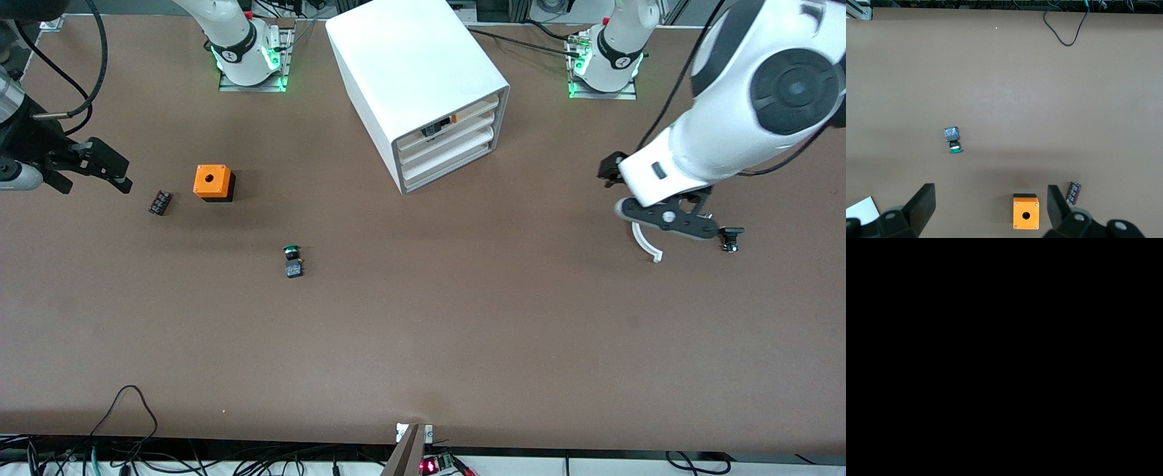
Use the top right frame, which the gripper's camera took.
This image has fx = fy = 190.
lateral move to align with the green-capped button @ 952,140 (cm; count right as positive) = -14.5
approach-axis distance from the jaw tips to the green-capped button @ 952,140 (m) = 0.413
